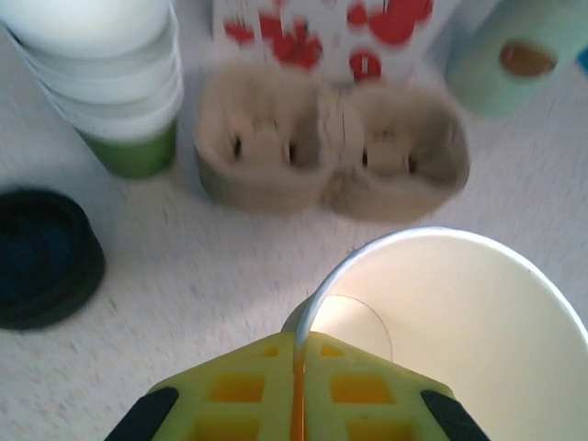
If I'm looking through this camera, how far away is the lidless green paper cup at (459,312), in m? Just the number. 0.128
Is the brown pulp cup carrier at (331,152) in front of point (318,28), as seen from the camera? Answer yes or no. yes
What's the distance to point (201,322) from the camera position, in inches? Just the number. 11.7
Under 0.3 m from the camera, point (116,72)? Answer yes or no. yes
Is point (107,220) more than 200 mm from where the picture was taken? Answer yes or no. yes
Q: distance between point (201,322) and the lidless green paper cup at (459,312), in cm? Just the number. 22.4
